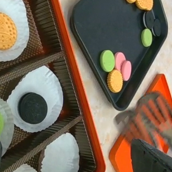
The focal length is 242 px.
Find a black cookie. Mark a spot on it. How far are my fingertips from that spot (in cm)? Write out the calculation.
Where the fingertips would meet: at (64, 143), depth ≈ 14.9 cm
Black cookie: at (32, 108), depth ≈ 35.4 cm
Forward = object depth - fingertip depth = 35.4 - 14.9 = 20.5 cm
Right of the fingertips ≈ -4.7 cm
Down from the fingertips ≈ -2.6 cm
Distance = sqrt(forward^2 + right^2 + down^2) = sqrt(20.5^2 + (-4.7)^2 + (-2.6)^2) = 21.2 cm
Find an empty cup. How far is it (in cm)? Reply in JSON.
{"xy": [61, 160], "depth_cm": 39.6}
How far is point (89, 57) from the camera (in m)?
0.444
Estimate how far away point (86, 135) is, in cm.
40.5
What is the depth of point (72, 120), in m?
0.373
